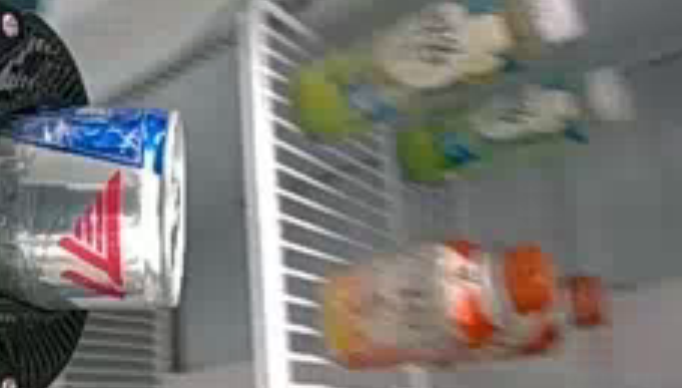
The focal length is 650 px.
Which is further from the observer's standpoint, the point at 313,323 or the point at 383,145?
the point at 383,145

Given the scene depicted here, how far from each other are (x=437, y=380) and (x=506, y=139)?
246 mm

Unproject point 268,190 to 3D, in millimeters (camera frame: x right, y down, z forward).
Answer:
(-44, -2, 392)

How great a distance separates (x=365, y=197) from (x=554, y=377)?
0.795 ft

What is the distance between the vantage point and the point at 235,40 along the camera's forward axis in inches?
19.90

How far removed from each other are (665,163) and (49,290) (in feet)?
1.864

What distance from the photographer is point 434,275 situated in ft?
1.174

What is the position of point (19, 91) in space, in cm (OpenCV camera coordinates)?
(-7.8, -2.5, 15.3)

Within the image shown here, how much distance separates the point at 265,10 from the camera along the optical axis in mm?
449

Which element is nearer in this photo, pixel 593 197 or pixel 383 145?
pixel 383 145

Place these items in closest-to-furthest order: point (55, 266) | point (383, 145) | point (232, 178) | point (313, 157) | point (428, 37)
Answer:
point (55, 266)
point (428, 37)
point (313, 157)
point (383, 145)
point (232, 178)

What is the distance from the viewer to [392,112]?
42.2 centimetres

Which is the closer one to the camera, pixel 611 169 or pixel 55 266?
pixel 55 266

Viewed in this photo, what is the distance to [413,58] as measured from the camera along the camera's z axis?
394 mm

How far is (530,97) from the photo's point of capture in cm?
50.0

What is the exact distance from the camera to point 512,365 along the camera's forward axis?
0.612 m

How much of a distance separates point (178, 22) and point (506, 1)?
23.8 centimetres

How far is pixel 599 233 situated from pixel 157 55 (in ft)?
1.379

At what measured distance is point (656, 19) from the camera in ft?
1.762

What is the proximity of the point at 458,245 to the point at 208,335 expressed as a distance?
22.93 inches

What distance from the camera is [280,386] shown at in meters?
0.348

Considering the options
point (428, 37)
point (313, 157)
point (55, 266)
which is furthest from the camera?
point (313, 157)

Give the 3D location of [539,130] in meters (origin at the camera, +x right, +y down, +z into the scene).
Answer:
(0.147, -0.047, 0.499)
